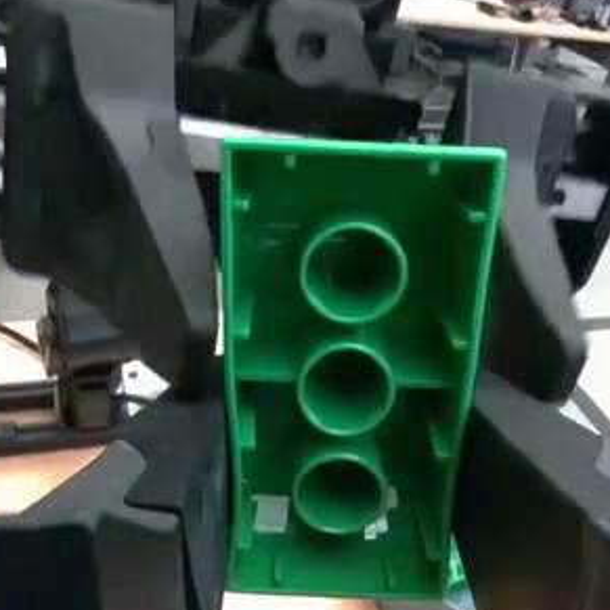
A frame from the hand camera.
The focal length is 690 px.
1. Please tell me the depth of the green block near (361, 221) as seen from the camera. Measure in centimetres. Just the number.
7.8
2. How about the green block near (361, 221), does it exceed 5 cm across? Reply YES or NO.
NO
